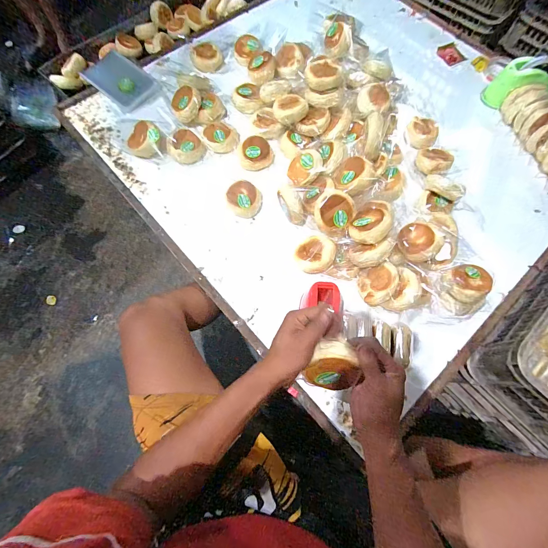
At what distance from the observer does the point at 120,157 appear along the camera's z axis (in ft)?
2.45

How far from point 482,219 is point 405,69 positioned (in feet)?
1.84

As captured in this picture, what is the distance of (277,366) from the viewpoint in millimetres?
361

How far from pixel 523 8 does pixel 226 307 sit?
1.65 metres

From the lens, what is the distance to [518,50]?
1.19 metres

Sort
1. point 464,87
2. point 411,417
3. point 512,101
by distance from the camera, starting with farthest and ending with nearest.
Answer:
point 464,87 → point 512,101 → point 411,417

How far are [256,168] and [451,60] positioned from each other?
2.609ft

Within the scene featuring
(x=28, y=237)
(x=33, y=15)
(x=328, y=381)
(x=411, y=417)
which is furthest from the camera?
(x=33, y=15)

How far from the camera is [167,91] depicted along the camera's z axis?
81.3 cm

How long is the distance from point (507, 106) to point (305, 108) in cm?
62.0

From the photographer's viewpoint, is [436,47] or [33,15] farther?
[33,15]

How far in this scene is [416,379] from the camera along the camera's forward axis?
1.934ft

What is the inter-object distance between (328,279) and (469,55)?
971 mm

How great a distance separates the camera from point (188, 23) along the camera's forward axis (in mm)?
1132

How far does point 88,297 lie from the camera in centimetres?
91.9

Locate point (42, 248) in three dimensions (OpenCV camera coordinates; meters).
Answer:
(-0.817, -0.090, 0.983)

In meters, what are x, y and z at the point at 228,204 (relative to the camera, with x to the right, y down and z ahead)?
(-0.115, -0.177, 0.703)

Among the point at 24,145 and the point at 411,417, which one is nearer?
the point at 411,417

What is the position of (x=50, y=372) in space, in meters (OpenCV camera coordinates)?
(-0.692, 0.305, 0.861)

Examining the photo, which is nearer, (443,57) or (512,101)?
(512,101)

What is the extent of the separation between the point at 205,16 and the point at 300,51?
0.62m

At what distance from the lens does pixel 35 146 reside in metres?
1.07

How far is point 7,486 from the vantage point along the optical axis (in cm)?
79.4
